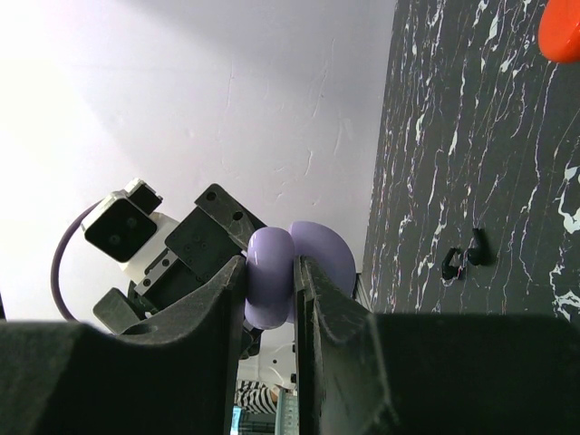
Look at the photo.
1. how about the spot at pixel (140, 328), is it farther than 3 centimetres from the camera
yep
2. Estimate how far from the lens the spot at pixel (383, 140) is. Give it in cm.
Approximately 70.9 centimetres.
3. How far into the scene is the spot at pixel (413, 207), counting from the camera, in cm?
The depth is 49.5 centimetres.
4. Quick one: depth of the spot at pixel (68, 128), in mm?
I'd estimate 793 millimetres.
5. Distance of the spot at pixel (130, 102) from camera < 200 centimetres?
yep
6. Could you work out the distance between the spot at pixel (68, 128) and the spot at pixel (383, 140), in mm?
That's roughly 691 millimetres.
